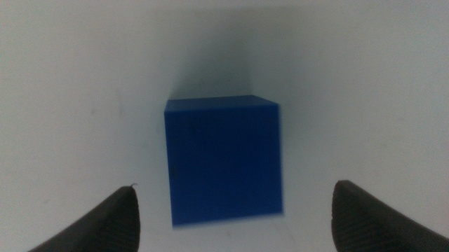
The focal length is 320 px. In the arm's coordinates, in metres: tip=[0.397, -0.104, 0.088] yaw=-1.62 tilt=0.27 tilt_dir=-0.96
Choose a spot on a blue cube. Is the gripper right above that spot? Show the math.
Blue cube: at (224, 161)
Spot straight below the gripper: (223, 187)
Offset right in the picture ≈ 0.000 m
Offset up in the picture ≈ 0.012 m
Picture right, in the arm's axes = (cos(yaw), sin(yaw)) = (cos(-1.62), sin(-1.62)) = (-0.049, -0.999)
Picture up, in the arm's axes = (-sin(yaw), cos(yaw)) = (0.999, -0.049)
Move = offset right · picture right + offset up · picture up = 0.000 · (-0.049, -0.999) + 0.012 · (0.999, -0.049) = (0.012, -0.001) m
Target = tip + move = (0.397, -0.104) + (0.012, -0.001) = (0.409, -0.105) m
Length of the move = √(0.012² + (-0.001)²) = 0.012 m
Lined up (within 0.02 m)? 0.012 < 0.02, so yes
